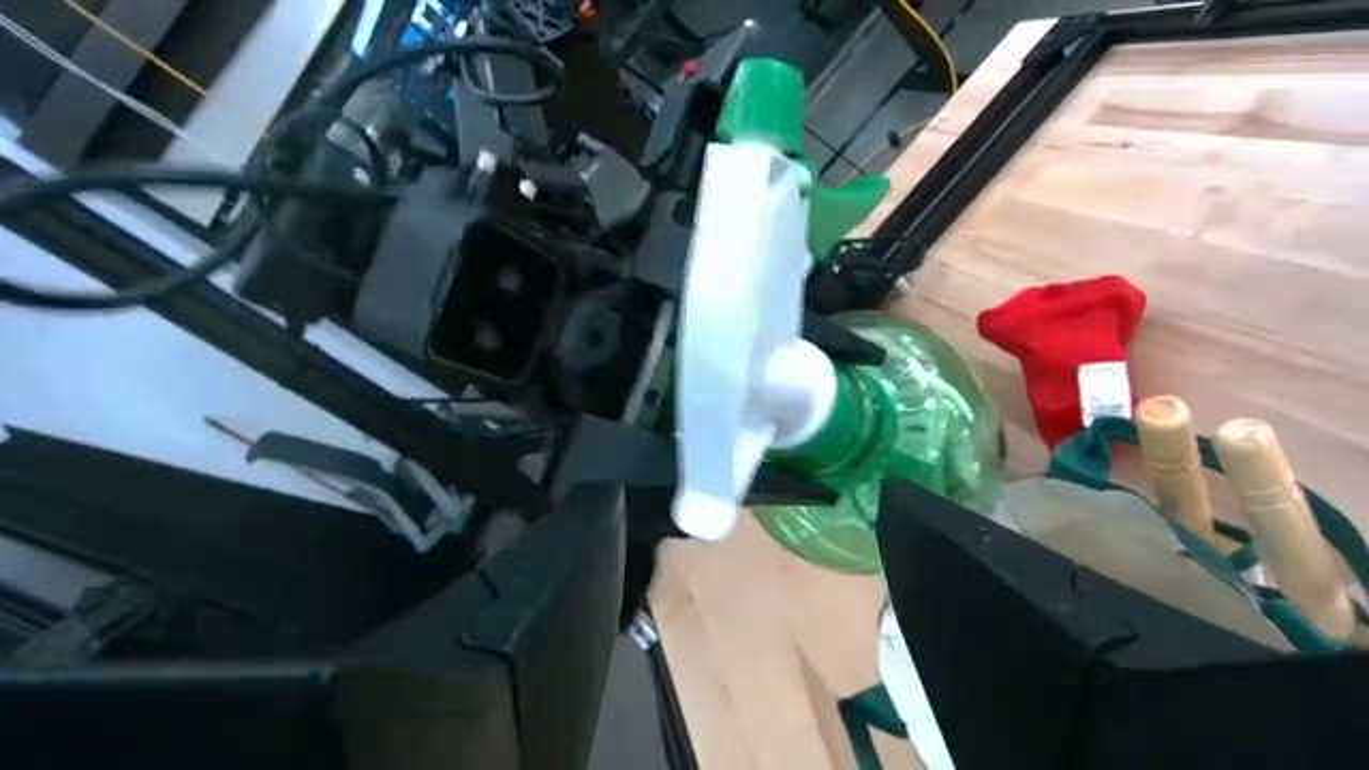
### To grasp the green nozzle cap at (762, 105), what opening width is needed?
0.6 in

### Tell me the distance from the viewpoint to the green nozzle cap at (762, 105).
5.2 in

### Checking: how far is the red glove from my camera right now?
17.9 in

